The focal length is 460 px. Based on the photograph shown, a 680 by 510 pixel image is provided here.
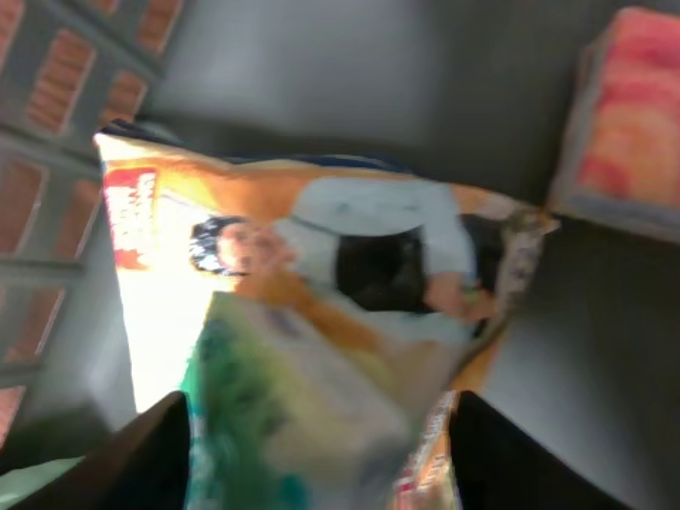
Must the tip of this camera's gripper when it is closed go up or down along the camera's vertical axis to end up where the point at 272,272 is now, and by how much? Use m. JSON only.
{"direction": "up", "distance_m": 0.030}

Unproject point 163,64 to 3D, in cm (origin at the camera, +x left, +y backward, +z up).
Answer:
(5.7, -14.6, 6.2)

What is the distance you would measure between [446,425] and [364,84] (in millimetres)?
109

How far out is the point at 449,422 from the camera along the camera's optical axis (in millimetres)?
90

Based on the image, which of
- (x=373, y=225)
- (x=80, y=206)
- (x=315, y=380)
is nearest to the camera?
(x=315, y=380)

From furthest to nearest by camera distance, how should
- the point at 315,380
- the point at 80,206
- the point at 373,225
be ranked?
the point at 80,206 > the point at 373,225 > the point at 315,380

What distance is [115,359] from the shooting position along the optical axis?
0.157 m

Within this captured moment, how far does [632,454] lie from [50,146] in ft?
0.614

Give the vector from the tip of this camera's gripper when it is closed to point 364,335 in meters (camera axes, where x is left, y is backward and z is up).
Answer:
(-0.011, -0.006, 0.017)

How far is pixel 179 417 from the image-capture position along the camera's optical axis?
8.9cm

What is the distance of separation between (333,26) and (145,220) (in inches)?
3.60

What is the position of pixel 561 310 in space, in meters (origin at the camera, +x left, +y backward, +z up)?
(-0.067, -0.143, -0.017)

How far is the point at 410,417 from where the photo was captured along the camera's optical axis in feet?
0.303

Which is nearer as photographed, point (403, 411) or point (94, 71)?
point (403, 411)

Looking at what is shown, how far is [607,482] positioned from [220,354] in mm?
124

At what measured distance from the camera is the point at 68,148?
125 mm

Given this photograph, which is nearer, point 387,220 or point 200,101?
point 387,220

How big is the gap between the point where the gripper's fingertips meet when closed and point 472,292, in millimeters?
47

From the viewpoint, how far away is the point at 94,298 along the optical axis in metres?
0.152

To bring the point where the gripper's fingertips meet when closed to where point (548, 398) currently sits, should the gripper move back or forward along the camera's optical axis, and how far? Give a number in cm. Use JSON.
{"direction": "forward", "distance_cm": 4.7}

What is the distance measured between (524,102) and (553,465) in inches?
4.51

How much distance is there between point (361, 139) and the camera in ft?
0.496

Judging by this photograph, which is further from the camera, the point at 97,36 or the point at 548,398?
the point at 548,398

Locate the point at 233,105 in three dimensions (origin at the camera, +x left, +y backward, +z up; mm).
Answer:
(37, -156, 51)

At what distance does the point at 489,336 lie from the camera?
0.113 meters

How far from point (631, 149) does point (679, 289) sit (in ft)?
0.159

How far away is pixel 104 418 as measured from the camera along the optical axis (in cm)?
15.9
